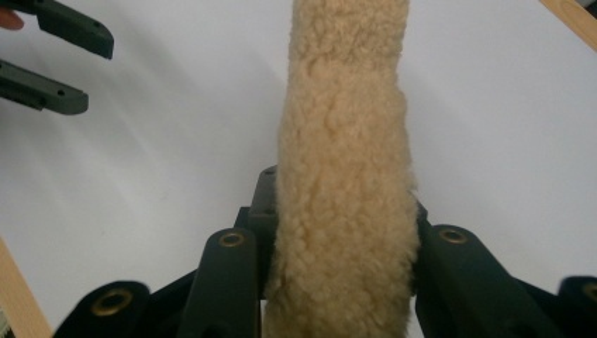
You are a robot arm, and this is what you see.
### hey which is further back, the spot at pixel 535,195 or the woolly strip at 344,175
the spot at pixel 535,195

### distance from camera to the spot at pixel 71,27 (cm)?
18.3 cm

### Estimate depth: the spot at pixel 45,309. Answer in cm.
21.6 cm

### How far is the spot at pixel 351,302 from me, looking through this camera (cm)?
6.9 cm

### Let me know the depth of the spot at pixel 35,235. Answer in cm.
22.7 cm

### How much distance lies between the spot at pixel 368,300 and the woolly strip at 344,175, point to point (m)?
0.029 m

